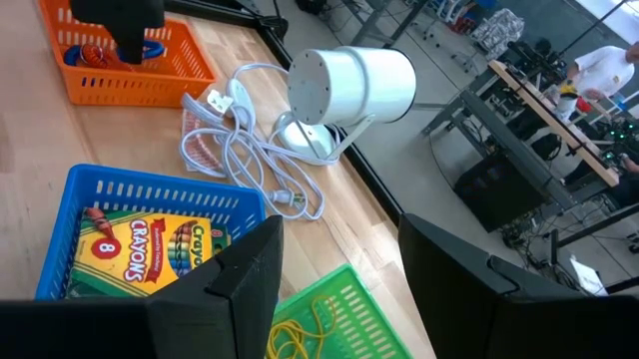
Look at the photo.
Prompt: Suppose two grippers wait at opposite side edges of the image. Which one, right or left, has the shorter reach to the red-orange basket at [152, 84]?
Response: left

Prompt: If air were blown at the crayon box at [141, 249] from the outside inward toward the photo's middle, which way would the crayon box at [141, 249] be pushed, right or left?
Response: right

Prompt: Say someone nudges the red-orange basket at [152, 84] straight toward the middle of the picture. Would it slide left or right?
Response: right

